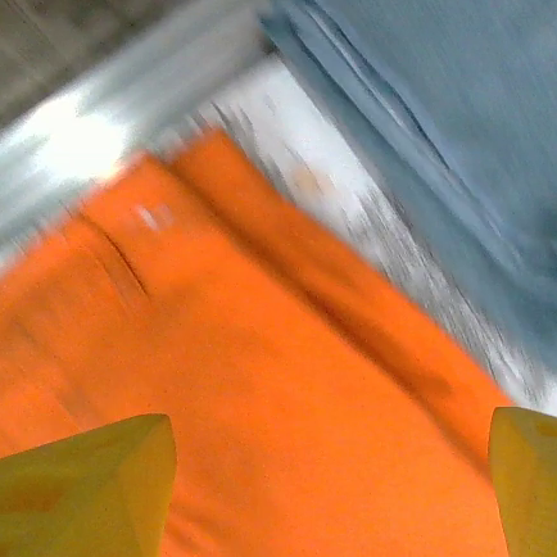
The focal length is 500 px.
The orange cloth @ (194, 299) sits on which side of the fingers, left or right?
left
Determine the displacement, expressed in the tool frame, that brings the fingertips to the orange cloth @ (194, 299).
62 mm left, 51 mm down, 133 mm forward
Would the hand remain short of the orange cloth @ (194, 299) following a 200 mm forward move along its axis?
No
